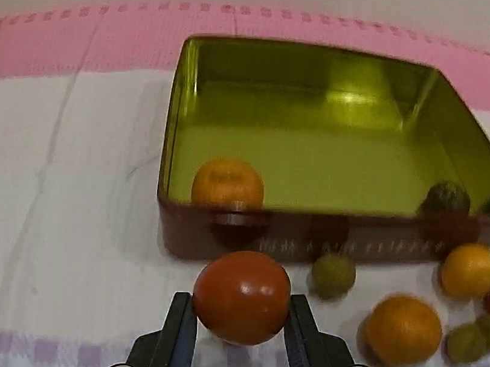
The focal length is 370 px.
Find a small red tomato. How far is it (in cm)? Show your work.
Location: (241, 293)
Edges: (193, 298), (289, 298)
Size in the image = 289 - 193 = 96 px
Physical size: about 2.9 cm
Distance = focal length * physical size / size in the image = 370 * 2.9 / 96 = 11.2 cm
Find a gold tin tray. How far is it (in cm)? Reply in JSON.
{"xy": [348, 137], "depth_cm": 29.0}
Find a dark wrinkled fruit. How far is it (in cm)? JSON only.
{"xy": [446, 197], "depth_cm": 23.3}
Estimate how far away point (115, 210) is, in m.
0.227
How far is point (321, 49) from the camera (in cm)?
28.9
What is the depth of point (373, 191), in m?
0.257
